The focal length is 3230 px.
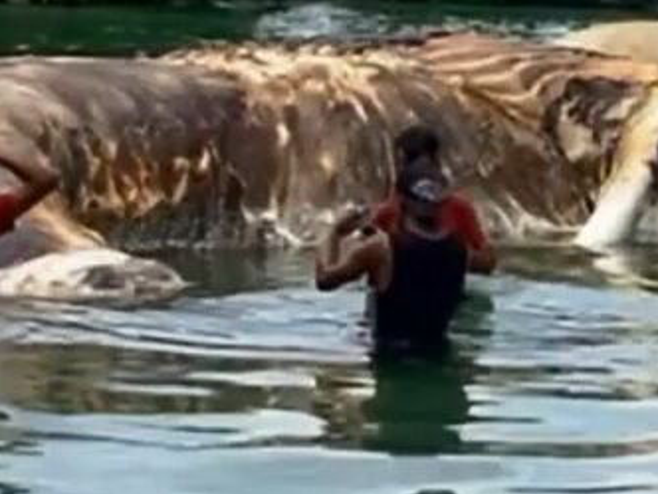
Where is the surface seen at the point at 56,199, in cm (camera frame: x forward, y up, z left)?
(1520, 22, 128)

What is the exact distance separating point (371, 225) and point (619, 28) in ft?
26.1

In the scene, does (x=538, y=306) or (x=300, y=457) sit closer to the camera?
(x=300, y=457)

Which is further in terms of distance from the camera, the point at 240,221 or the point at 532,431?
the point at 240,221

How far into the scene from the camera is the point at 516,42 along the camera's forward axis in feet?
61.9

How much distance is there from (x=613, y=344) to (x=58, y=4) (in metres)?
65.9

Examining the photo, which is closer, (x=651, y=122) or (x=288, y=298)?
(x=288, y=298)

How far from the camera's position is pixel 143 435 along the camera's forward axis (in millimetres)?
10352

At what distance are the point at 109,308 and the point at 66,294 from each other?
239mm

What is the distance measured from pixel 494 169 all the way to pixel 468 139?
0.23 m

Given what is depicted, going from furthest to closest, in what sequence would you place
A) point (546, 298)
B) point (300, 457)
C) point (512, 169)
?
1. point (512, 169)
2. point (546, 298)
3. point (300, 457)

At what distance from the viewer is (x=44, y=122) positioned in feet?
50.8

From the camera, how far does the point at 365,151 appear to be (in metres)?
16.7

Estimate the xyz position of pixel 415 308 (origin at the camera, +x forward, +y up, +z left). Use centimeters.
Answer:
(1213, -23, -32)

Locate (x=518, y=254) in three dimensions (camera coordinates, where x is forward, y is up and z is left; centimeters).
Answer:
(1639, -4, -96)

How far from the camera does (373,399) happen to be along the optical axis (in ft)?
36.9

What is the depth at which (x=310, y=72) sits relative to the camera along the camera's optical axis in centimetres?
1711

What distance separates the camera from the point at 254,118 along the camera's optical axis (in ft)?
54.4

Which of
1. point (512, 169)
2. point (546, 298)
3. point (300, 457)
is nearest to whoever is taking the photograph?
point (300, 457)

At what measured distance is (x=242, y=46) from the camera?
707 inches

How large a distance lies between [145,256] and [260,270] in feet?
2.19

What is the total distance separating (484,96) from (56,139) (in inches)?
124

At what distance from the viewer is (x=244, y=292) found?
47.1 ft
